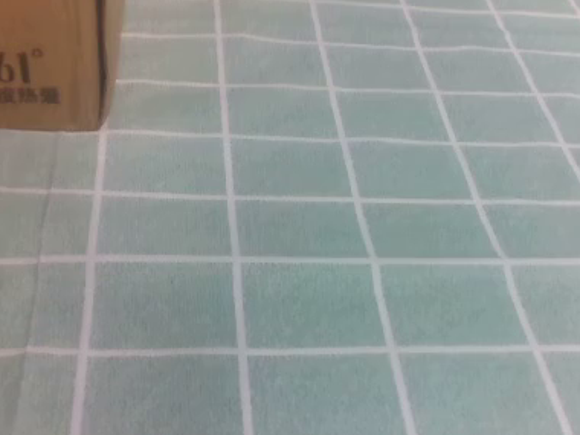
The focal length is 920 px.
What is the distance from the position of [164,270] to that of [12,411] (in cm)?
6.6

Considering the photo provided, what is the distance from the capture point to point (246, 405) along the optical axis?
25.0cm

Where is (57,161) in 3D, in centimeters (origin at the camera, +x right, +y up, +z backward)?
(-8.0, 1.9, -32.9)

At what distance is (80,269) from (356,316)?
0.086 m

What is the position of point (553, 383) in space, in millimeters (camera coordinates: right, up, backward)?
(77, -48, -265)

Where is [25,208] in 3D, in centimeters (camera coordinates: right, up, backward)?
(-8.5, 0.3, -30.7)

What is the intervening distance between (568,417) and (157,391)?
4.53 inches

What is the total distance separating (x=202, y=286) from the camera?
285 mm

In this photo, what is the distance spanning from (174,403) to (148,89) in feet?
0.521

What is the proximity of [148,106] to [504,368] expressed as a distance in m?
0.172

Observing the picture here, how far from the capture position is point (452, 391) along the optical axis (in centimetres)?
25.9

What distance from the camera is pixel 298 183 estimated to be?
1.082ft

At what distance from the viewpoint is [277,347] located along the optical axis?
0.268 meters

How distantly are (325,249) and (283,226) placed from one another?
0.058 feet

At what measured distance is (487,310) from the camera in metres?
0.286

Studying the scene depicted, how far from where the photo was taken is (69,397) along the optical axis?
24.8 cm

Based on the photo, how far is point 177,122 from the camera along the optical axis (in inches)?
13.93

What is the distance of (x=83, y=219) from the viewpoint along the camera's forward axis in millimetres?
305
